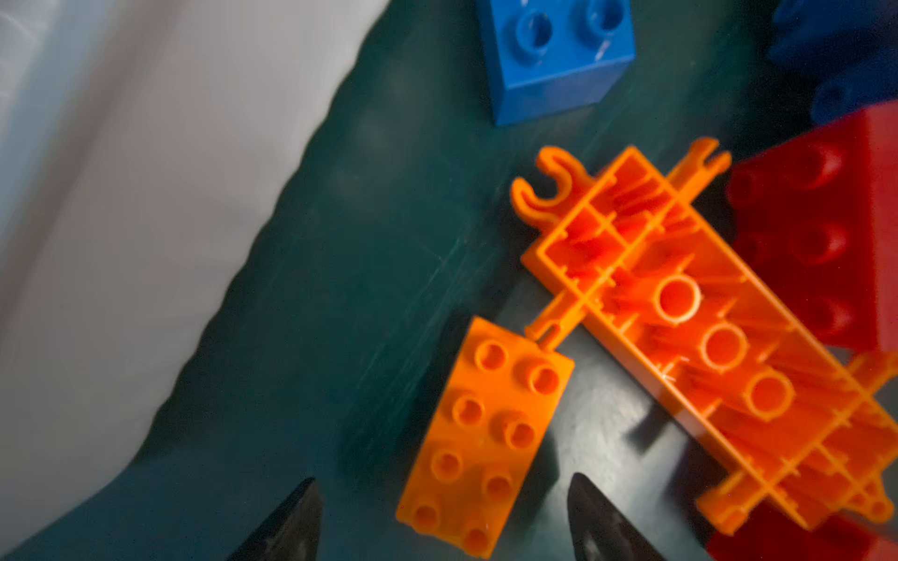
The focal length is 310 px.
the orange brick @ (506, 384) fingertip range	1.4 in
the blue brick @ (559, 47) lateral offset from the fingertips	Right 1.2 in
lens-to-blue brick @ (559, 47) distance	3.0 in
Gripper-view vertical move to the blue brick @ (559, 47)	Up
